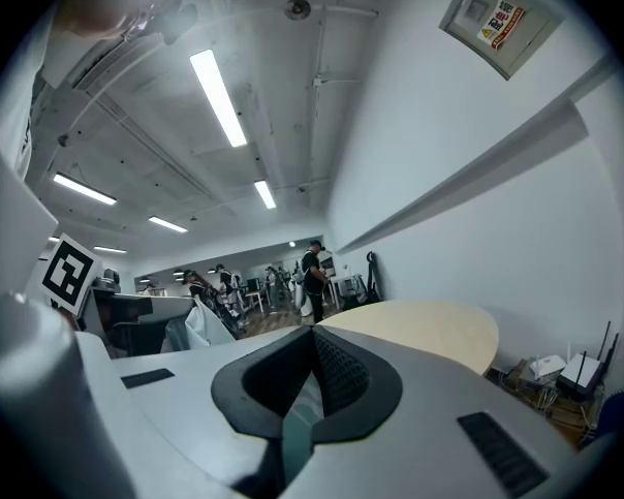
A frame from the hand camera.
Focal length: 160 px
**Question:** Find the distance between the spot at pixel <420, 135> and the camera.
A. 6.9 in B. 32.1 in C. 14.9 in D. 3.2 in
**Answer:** B

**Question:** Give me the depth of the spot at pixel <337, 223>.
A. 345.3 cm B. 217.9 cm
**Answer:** A

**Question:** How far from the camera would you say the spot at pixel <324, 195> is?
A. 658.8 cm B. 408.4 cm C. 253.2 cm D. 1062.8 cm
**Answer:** B

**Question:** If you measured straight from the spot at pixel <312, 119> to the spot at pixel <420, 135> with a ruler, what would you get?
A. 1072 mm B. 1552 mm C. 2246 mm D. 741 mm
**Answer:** B

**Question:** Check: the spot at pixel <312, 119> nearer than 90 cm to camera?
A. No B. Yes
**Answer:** A

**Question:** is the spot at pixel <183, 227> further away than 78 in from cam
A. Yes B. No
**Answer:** A

